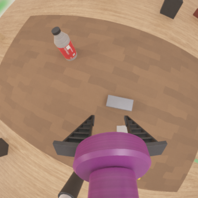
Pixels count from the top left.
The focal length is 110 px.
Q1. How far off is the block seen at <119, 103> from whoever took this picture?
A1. 0.400 m

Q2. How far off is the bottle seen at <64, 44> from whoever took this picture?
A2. 0.356 m

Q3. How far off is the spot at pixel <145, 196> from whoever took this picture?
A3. 1.110 m

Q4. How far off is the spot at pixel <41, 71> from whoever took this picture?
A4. 0.485 m

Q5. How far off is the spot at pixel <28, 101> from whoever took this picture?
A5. 0.469 m

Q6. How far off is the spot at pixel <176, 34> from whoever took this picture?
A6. 1.421 m

